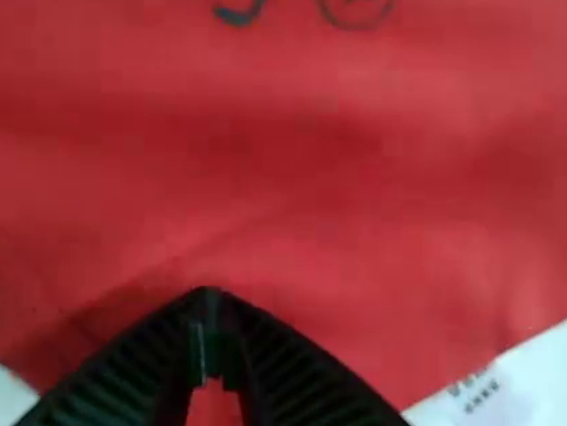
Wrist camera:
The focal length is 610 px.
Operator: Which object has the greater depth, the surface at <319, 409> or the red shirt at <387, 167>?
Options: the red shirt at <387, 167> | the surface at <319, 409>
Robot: the red shirt at <387, 167>
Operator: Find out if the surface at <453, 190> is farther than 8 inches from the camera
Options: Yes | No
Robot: No
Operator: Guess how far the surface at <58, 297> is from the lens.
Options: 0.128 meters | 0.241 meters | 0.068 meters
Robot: 0.128 meters
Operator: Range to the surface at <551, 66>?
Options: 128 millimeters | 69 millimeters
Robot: 128 millimeters
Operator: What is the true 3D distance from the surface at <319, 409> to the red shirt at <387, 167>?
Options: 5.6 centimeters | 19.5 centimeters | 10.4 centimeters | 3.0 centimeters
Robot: 5.6 centimeters
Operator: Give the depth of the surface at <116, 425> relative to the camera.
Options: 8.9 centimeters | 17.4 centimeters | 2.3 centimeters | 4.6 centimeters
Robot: 8.9 centimeters
